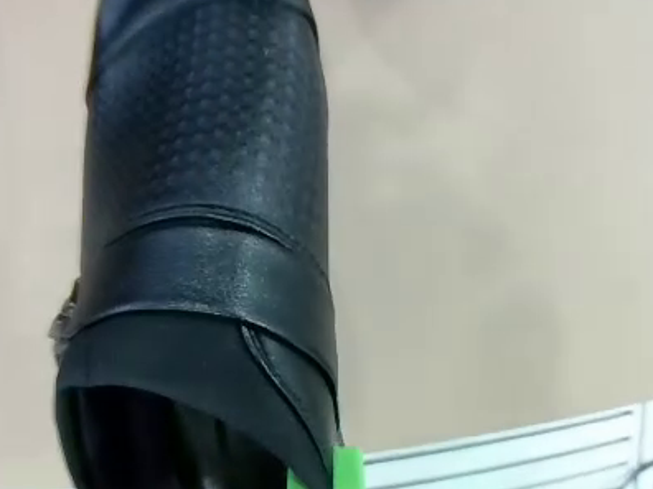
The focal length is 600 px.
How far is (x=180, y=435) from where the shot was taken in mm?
144

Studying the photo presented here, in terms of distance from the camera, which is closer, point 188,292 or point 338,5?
point 188,292

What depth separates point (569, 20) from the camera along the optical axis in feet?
1.180

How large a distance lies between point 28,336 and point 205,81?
271mm

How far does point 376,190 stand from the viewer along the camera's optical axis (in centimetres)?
35.8

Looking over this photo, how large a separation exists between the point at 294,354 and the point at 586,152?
12.47 inches

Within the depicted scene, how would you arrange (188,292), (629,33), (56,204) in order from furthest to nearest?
(629,33), (56,204), (188,292)

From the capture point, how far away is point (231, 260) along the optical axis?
12.5 centimetres

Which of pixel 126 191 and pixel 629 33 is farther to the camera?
pixel 629 33

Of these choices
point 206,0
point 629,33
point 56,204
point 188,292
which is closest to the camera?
point 188,292

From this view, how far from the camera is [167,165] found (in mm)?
136

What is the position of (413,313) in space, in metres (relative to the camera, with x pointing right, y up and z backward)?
(0.054, -0.043, -0.370)

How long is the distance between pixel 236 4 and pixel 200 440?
0.117m

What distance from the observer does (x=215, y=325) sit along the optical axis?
0.116 meters

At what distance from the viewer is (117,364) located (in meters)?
0.112

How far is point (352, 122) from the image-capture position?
0.352 metres

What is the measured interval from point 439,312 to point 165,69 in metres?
0.264

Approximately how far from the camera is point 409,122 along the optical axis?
1.167 feet

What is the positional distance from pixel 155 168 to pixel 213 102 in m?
0.021

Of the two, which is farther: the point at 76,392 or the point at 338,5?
the point at 338,5

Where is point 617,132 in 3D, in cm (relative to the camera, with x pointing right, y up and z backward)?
(19.7, 8.1, -37.2)

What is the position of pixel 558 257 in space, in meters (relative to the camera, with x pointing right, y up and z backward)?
(0.153, -0.006, -0.377)

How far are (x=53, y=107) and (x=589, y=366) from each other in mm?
392
